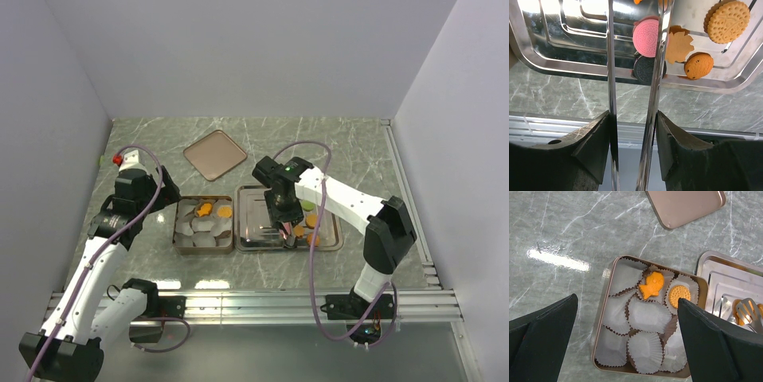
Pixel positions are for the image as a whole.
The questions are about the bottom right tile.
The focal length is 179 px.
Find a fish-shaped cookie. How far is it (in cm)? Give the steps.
Location: (651, 284)
Edge pixels: (648, 275), (656, 296)
Size in the image = √((656 - 648)² + (296 - 275)²) = 22 px
Actual size ≈ 4.2 cm
Distance = focal length × actual size / size in the image = 179 × 4.2 / 22 = 34.2 cm
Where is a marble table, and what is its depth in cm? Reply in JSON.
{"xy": [557, 223], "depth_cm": 31.1}
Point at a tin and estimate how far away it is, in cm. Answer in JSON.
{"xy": [603, 304], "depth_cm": 27.8}
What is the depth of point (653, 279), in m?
0.340
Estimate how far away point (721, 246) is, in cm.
41.8
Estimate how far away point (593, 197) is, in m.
0.333
